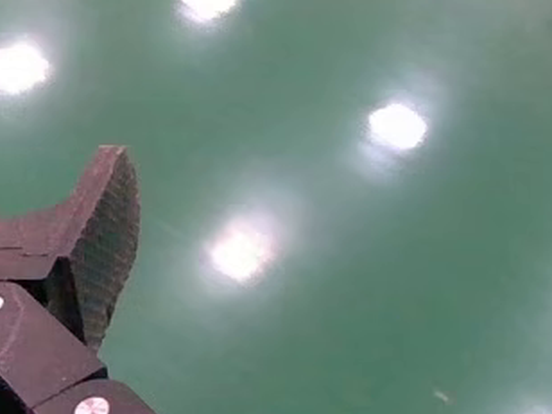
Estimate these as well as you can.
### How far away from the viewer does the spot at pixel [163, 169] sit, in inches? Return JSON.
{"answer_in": 75}

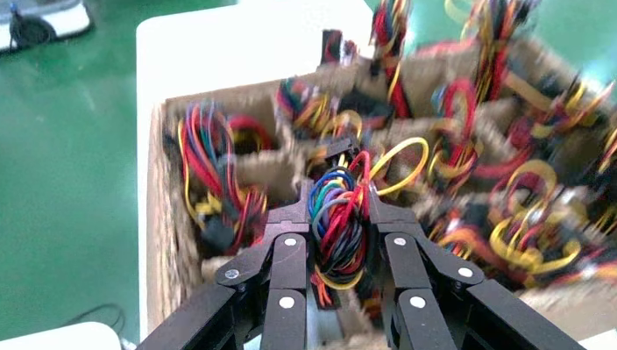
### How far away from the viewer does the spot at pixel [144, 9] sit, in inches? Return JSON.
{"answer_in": 89}

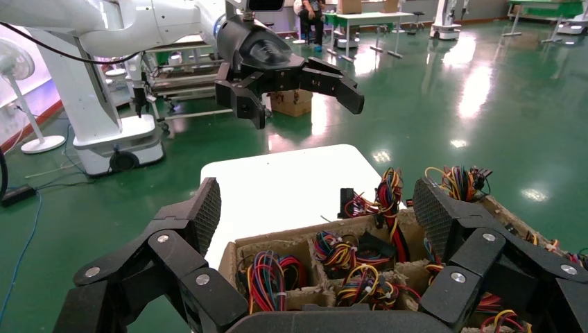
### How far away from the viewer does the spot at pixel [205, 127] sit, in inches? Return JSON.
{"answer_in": 111}

